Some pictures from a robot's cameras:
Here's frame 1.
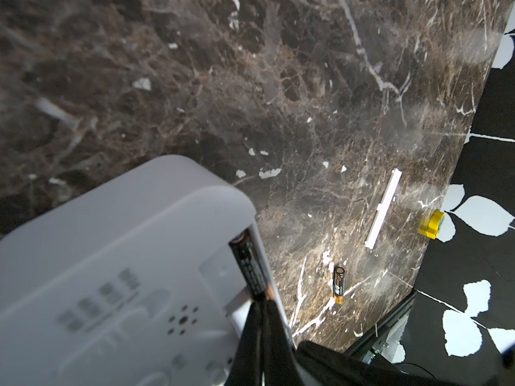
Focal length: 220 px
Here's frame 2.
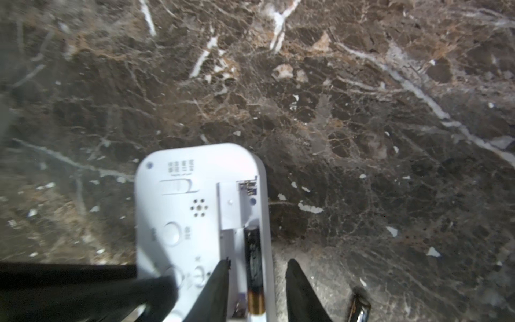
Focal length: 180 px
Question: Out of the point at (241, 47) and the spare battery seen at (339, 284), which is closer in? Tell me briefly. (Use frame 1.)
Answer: The point at (241, 47) sits closer.

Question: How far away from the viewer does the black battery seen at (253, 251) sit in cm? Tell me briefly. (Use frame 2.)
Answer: The depth is 9.8 centimeters.

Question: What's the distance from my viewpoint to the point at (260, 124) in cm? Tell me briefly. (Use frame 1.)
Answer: That's 12.1 centimeters.

